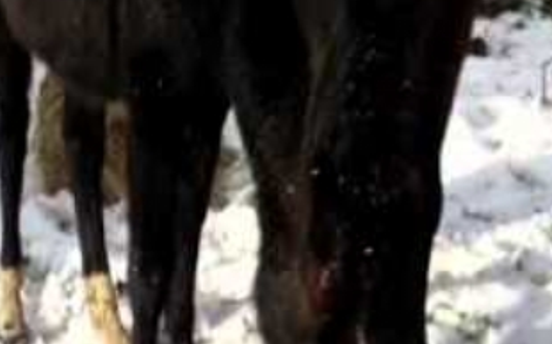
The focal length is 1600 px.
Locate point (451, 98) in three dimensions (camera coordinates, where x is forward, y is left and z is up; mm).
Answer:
(3781, -416, 173)

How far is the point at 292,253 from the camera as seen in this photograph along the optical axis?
11.4 ft

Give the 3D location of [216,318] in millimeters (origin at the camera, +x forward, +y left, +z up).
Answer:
(5470, 204, -499)

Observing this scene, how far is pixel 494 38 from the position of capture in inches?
342

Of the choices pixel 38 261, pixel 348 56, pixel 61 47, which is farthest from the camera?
pixel 38 261

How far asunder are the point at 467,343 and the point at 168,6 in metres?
1.68

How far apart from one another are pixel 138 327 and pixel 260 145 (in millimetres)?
973

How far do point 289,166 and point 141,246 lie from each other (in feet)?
2.95

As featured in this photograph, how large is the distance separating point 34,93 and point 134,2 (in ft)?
12.3

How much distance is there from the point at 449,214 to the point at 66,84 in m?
1.82

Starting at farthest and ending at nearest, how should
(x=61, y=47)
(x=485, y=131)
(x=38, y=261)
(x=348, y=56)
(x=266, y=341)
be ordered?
(x=485, y=131) > (x=38, y=261) > (x=61, y=47) > (x=266, y=341) > (x=348, y=56)

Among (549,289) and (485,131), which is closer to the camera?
(549,289)

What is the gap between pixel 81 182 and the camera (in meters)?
5.62

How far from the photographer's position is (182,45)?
159 inches

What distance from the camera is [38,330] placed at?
5.48m

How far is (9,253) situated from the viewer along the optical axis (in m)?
5.59

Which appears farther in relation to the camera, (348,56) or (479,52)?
(479,52)

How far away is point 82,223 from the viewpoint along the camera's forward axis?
18.1 feet

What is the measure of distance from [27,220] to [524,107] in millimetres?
2434

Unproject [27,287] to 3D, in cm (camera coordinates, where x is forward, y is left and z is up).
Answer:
(580, 90, -42)

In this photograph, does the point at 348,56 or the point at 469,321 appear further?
the point at 469,321

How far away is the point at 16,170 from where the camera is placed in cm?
575

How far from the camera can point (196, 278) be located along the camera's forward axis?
5673mm
